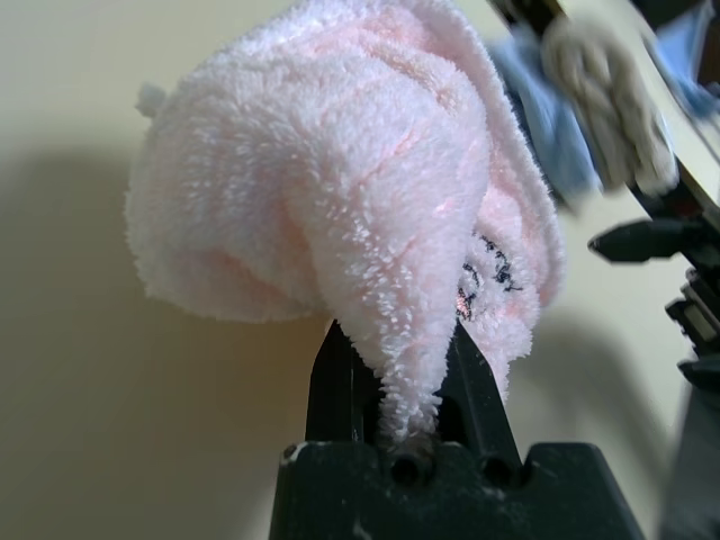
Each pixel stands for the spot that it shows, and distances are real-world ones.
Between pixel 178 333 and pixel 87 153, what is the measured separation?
81mm

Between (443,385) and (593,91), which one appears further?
(593,91)

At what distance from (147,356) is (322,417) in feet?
0.314

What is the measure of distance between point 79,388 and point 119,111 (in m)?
0.119

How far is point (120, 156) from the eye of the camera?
0.180 metres

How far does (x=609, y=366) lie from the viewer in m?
0.313

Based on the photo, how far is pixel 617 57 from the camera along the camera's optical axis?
1.216ft

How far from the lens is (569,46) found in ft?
1.200

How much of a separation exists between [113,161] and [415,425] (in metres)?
0.162

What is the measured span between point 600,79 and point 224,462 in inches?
16.05

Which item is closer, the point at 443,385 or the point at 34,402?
the point at 443,385

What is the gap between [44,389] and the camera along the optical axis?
13.2 cm

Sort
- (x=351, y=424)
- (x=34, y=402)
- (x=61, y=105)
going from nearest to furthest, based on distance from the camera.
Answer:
(x=351, y=424), (x=34, y=402), (x=61, y=105)

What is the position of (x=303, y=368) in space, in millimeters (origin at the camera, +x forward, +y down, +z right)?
(180, 38, -21)

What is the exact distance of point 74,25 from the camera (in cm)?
19.7

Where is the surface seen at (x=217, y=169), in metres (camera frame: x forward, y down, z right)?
(0.083, -0.019, -0.025)

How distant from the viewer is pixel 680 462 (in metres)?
0.307

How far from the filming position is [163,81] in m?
0.209

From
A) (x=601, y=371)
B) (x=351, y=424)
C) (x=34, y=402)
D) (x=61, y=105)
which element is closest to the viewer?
(x=351, y=424)

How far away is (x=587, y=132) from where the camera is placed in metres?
0.389

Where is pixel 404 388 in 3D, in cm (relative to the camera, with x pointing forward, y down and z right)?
(8.1, 2.1, 0.9)

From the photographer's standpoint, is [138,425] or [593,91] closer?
[138,425]
